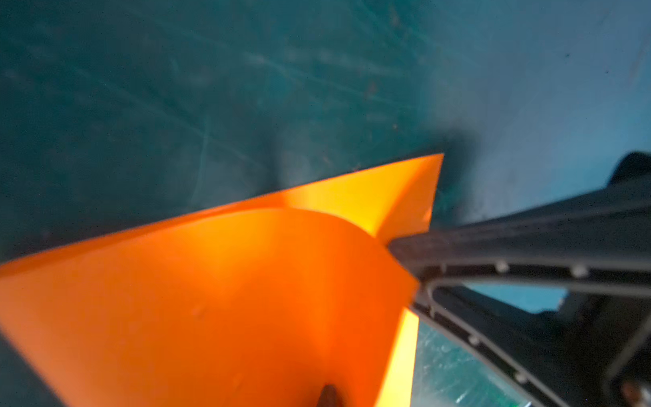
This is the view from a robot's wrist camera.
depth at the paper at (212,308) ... 7 cm.
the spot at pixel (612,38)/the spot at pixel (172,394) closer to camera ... The spot at pixel (172,394).
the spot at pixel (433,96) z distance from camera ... 8 cm.
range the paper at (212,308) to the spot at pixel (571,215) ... 10 cm.
